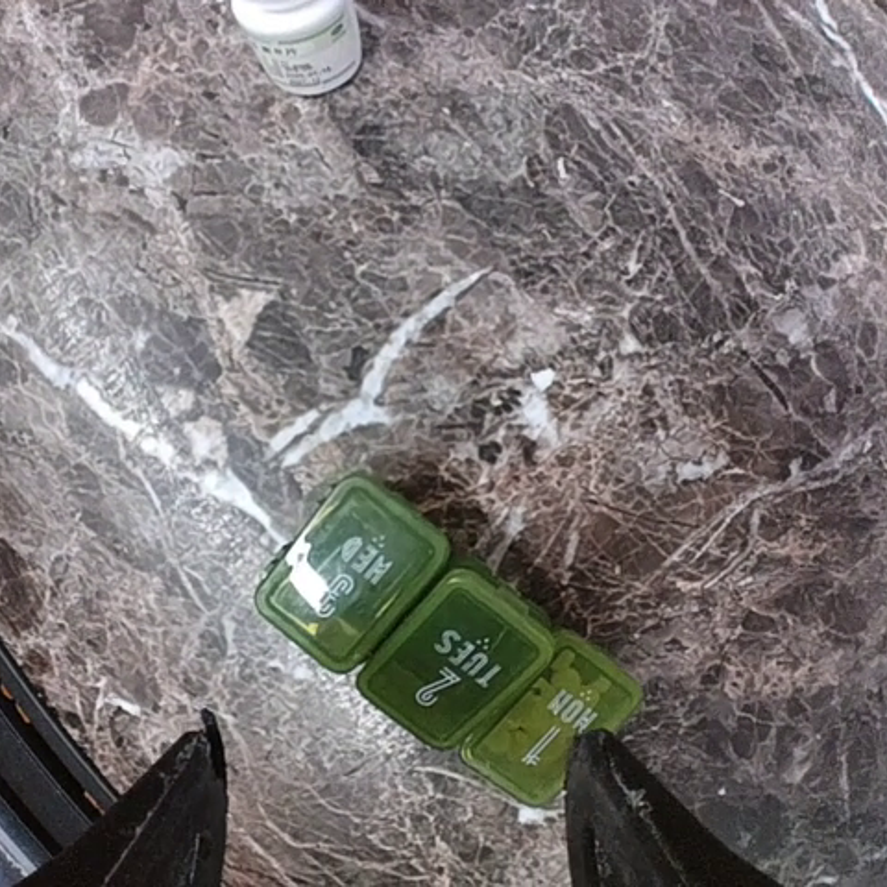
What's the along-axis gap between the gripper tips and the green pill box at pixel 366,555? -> About 4.8 cm along the axis.
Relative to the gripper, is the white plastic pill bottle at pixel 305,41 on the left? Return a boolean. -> True
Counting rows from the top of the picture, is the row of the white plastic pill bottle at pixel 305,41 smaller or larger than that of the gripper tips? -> The row number is smaller for the white plastic pill bottle at pixel 305,41.
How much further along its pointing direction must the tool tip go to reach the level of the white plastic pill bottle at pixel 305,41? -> Looks like 9.6 cm.
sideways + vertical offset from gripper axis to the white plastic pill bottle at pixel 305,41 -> Shift 2.2 cm to the left and 11.8 cm up.
